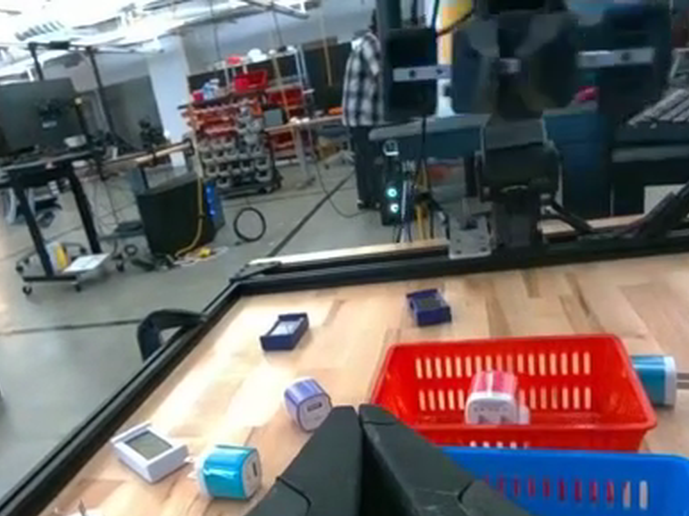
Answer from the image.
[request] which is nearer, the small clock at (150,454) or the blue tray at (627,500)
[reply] Pretty sure it's the blue tray.
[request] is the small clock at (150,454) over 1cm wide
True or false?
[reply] True
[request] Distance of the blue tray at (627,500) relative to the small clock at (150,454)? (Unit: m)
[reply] 0.311m or so.
